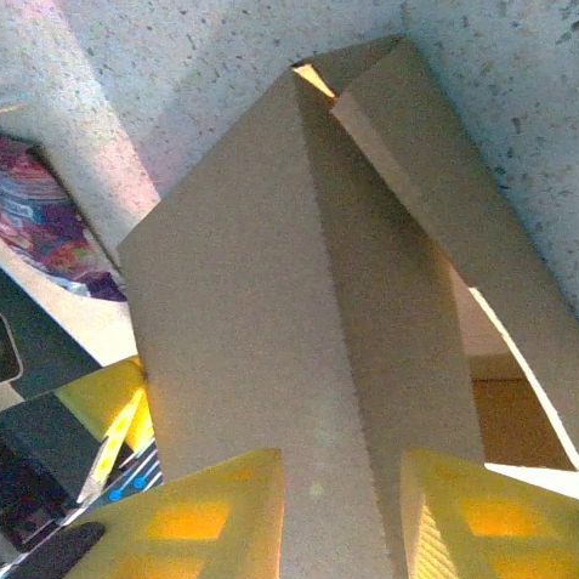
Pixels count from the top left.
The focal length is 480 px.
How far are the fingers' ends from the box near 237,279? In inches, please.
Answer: The gap is 3.1 in.
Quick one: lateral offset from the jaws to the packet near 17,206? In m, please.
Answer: I'd say 0.228 m left.
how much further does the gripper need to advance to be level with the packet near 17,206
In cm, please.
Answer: Approximately 25.9 cm.
